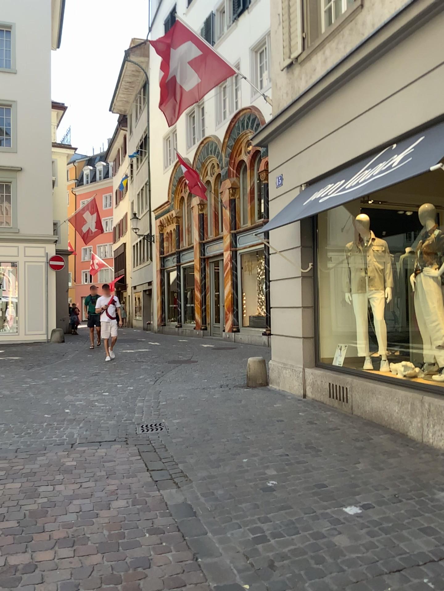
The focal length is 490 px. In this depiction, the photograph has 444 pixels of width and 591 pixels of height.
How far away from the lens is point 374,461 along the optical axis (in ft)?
12.8

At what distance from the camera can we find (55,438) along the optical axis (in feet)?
15.6

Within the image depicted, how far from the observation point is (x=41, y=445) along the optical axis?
454 cm

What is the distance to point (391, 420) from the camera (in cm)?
480

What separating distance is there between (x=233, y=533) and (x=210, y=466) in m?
1.11

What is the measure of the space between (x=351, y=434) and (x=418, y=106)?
3.12 m

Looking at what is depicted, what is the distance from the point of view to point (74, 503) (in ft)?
10.7

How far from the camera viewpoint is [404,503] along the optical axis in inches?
124

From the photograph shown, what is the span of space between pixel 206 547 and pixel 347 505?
3.22 feet

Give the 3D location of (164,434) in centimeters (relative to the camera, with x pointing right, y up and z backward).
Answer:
(-58, -139, -487)

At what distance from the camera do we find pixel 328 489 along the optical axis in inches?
134

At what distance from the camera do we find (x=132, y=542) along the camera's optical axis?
275 cm

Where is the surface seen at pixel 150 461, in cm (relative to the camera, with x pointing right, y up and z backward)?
(-60, -140, -409)

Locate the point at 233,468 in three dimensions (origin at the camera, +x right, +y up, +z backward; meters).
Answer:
(0.08, -1.39, -3.90)

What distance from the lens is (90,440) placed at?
4.64 m
